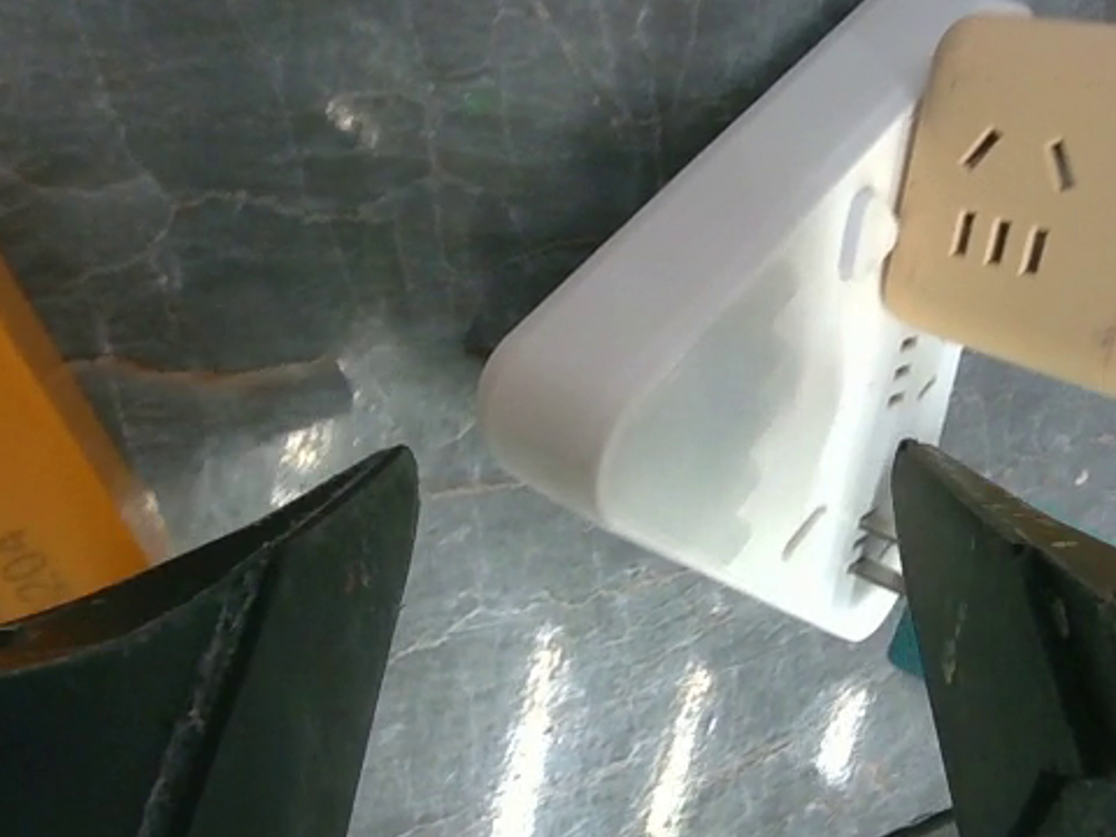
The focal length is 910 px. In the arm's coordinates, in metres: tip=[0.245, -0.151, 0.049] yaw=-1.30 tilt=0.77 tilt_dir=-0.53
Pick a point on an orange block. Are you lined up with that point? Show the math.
Orange block: at (1, 470)
Going straight down, the gripper lands at: (654, 470)
Offset right in the image ≈ -0.085 m
Offset up in the image ≈ 0.020 m
Image right, in the arm's axes = (cos(yaw), sin(yaw)) = (cos(-1.30), sin(-1.30)) = (0.267, -0.964)
Image up, in the arm's axes = (-sin(yaw), cos(yaw)) = (0.964, 0.267)
Move = offset right * image right + offset up * image up = -0.085 * (0.267, -0.964) + 0.020 * (0.964, 0.267) = (-0.003, 0.087) m
Goal = tip + move = (0.245, -0.151) + (-0.003, 0.087) = (0.242, -0.064) m
Distance to move = sqrt((-0.003)^2 + 0.087^2) = 0.087 m
Lined up (within 0.02 m)? 0.087 >= 0.02, so no
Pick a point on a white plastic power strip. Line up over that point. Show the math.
White plastic power strip: at (698, 401)
Going straight down, the gripper lands at: (654, 470)
Offset right in the image ≈ 0.006 m
Offset up in the image ≈ 0.012 m
Image right, in the arm's axes = (cos(yaw), sin(yaw)) = (cos(-1.30), sin(-1.30)) = (0.267, -0.964)
Image up, in the arm's axes = (-sin(yaw), cos(yaw)) = (0.964, 0.267)
Move = offset right * image right + offset up * image up = 0.006 * (0.267, -0.964) + 0.012 * (0.964, 0.267) = (0.013, -0.003) m
Goal = tip + move = (0.245, -0.151) + (0.013, -0.003) = (0.258, -0.154) m
Distance to move = sqrt(0.013^2 + (-0.003)^2) = 0.013 m
Already lined up (within 0.02 m)? 0.013 < 0.02, so yes
